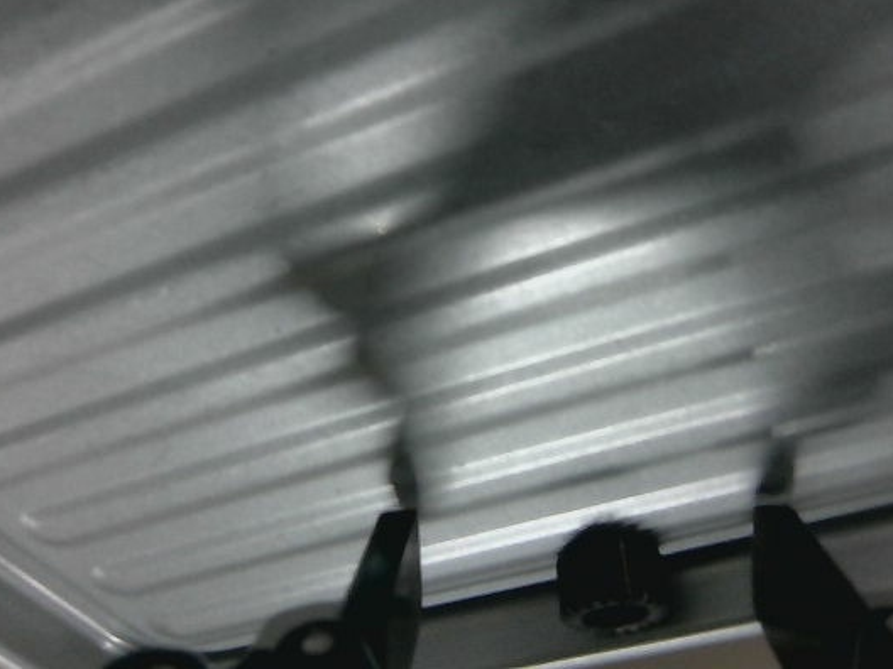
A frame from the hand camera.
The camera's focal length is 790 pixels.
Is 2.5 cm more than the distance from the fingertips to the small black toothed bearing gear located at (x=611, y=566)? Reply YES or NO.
YES.
